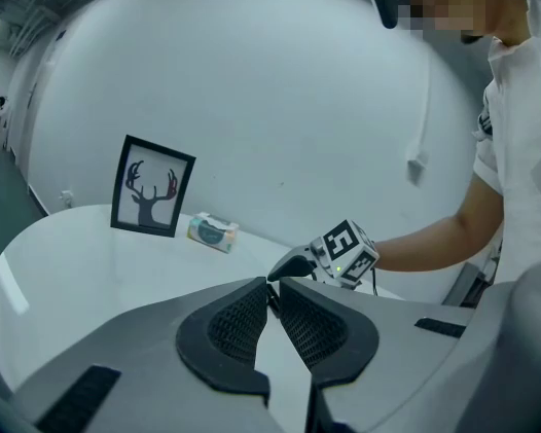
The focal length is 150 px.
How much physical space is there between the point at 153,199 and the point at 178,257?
5.43 inches

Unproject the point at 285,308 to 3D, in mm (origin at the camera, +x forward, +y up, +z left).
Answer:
(105, -66, -11)

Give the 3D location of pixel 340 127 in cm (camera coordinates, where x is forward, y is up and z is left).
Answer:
(49.7, 33.2, -26.7)

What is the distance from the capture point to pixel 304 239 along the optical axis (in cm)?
59.9

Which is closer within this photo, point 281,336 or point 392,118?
point 281,336

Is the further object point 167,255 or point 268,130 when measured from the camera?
point 268,130

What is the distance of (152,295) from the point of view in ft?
0.639

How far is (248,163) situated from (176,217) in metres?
0.311

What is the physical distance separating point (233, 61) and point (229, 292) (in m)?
0.742

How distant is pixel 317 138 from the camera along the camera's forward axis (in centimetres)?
50.8

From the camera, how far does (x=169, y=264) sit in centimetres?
26.9

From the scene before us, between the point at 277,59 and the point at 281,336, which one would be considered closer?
the point at 281,336

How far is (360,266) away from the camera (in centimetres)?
21.4

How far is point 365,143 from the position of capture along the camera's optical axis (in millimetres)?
511

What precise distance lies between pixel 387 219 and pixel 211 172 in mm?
748

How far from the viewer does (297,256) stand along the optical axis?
1.010 ft

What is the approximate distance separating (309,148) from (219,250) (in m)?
0.448

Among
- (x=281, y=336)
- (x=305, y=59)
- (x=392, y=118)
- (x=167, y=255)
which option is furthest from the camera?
(x=392, y=118)

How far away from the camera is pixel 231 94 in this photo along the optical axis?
0.465 m

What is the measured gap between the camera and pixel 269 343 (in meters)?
0.210

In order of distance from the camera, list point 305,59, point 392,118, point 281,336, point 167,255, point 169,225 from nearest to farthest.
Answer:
1. point 281,336
2. point 167,255
3. point 169,225
4. point 305,59
5. point 392,118

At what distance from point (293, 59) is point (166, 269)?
0.788 meters

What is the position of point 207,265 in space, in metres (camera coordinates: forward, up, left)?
(0.320, -0.109, 0.136)
